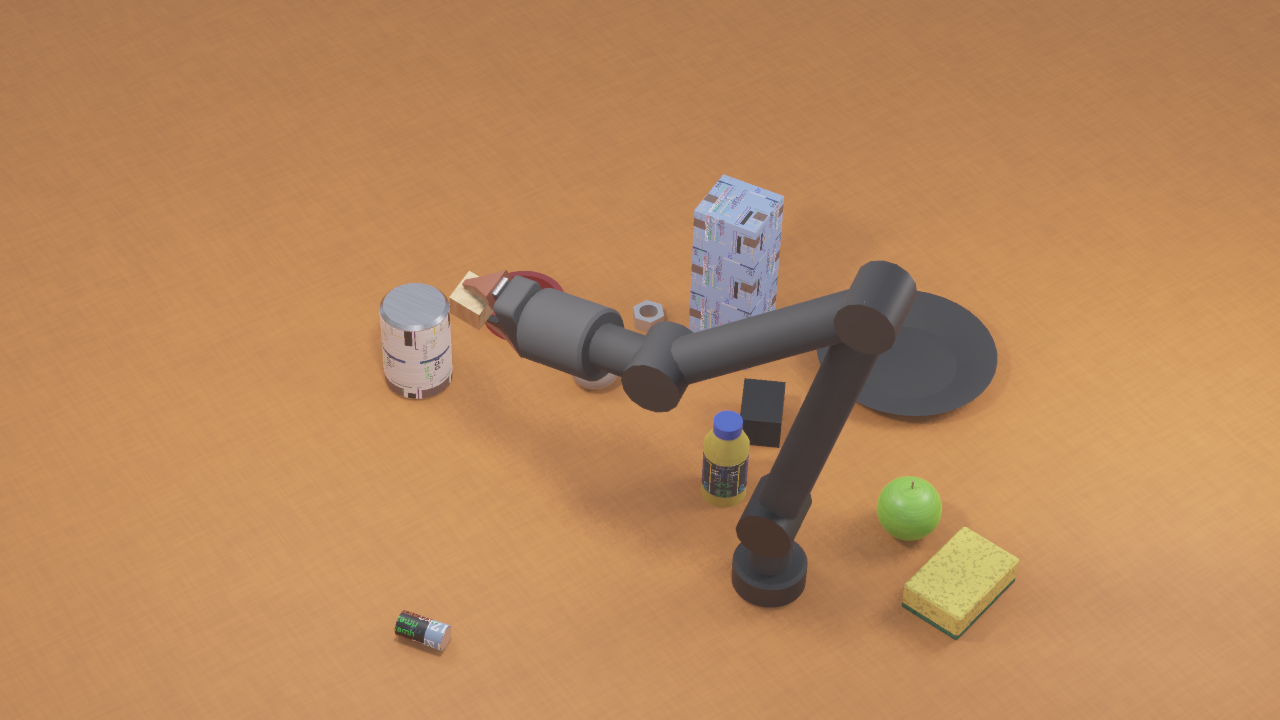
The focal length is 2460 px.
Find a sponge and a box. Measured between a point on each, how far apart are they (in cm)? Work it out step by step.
Sponge: at (960, 583), depth ≈ 244.0 cm
Box: at (734, 254), depth ≈ 258.9 cm
Gap across the image ≈ 39.8 cm
Depth gap = 258.9 - 244.0 = 14.9 cm
Distance = √(gap across the image² + depth gap²) = √(39.8² + 14.9²) = 42.5 cm
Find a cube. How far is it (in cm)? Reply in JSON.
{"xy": [469, 305], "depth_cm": 235.2}
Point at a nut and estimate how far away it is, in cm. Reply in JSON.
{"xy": [647, 311], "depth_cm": 275.0}
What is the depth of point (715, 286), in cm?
263.4
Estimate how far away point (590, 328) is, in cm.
226.2
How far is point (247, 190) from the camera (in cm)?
289.3
